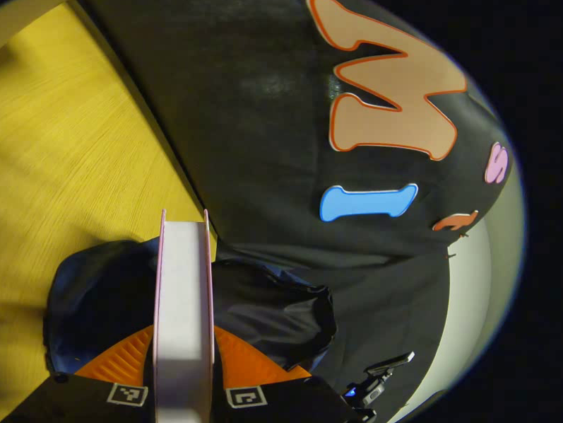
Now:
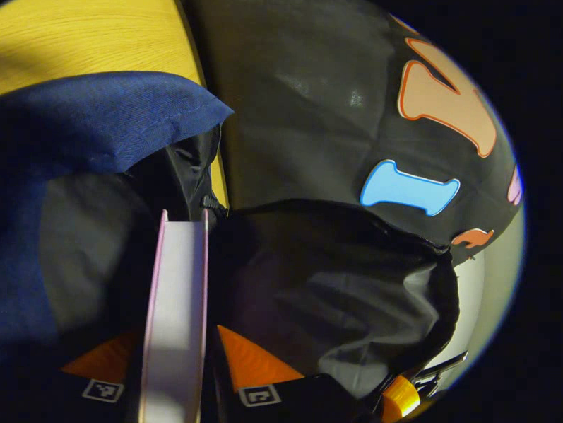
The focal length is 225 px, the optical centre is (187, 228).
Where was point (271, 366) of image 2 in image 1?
on the gripper
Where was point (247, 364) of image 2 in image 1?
on the gripper
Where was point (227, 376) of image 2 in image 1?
on the gripper
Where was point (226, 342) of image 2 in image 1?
on the gripper
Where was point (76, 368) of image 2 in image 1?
on the gripper
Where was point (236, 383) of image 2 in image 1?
on the gripper
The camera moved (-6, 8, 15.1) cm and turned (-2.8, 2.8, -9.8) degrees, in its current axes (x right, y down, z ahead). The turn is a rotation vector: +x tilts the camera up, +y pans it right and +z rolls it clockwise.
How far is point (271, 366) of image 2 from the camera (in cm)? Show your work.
Same point in image 1: it moves with the camera, so can't triangulate
Depth by eye ≈ 8.2 cm
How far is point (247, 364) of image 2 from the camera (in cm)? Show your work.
Same point in image 1: it moves with the camera, so can't triangulate
Depth by eye ≈ 8.4 cm
